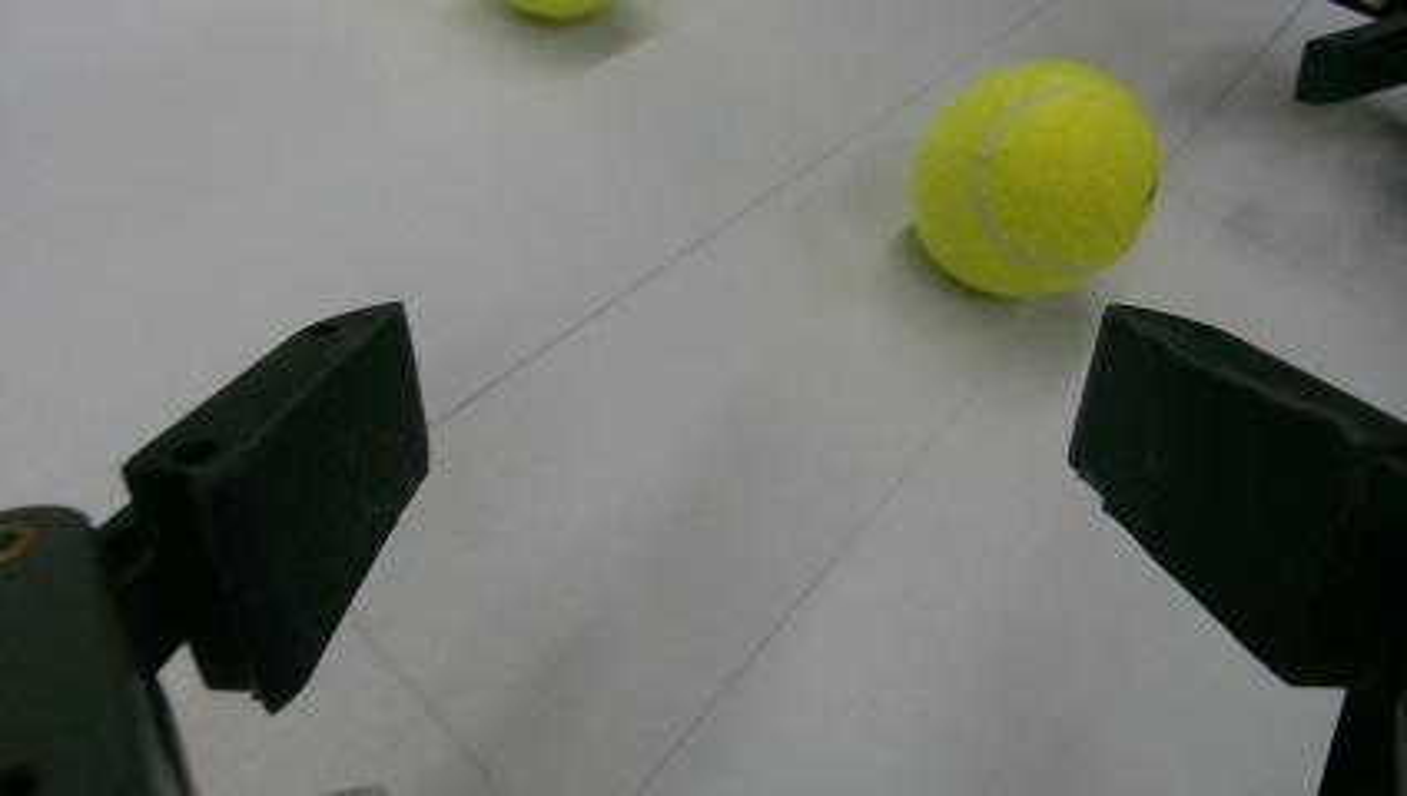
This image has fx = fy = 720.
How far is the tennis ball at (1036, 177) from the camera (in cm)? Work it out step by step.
Real size ≈ 6.2 cm
Edges: (1036, 61), (1036, 293)
Size in pixels = 293 − 61 = 232 px
Depth = focal length × real size ÷ size in pixels = 720 × 6.2 ÷ 232 = 19.2 cm
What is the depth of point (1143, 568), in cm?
18.0
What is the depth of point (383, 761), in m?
0.13
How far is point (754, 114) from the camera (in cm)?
26.4
